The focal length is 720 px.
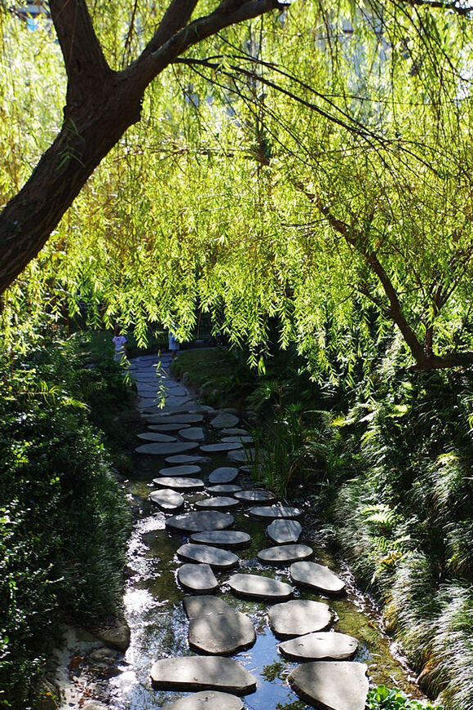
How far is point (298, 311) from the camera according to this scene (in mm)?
4833

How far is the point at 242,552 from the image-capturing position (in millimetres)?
6029

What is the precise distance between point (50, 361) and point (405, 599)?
3449mm

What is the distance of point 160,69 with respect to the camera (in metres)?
2.60

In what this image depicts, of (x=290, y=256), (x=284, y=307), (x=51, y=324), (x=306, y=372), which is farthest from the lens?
(x=306, y=372)

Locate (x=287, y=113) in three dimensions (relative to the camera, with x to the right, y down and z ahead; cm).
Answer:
(28, -132, 397)

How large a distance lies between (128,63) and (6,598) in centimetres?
262

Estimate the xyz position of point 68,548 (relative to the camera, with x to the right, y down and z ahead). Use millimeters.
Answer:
(-1061, 1229, 4667)

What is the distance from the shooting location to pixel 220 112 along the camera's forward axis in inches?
164

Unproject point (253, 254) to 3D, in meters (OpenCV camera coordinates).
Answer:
(0.10, -0.59, 4.27)

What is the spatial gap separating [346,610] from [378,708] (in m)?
1.24

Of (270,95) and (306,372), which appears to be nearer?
(270,95)

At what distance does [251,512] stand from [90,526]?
6.89 feet

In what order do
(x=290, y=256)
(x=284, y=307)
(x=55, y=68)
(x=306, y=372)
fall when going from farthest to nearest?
1. (x=306, y=372)
2. (x=284, y=307)
3. (x=290, y=256)
4. (x=55, y=68)

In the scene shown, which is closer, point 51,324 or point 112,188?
point 112,188

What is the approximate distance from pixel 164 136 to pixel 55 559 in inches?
101

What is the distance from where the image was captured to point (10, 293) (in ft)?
11.1

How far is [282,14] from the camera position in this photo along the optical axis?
3941mm

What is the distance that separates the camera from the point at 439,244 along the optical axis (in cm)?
371

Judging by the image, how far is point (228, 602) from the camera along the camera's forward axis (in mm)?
5147

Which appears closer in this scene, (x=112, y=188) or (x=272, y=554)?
(x=112, y=188)

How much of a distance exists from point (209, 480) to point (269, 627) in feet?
10.1

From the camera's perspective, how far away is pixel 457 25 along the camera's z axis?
3.04 metres
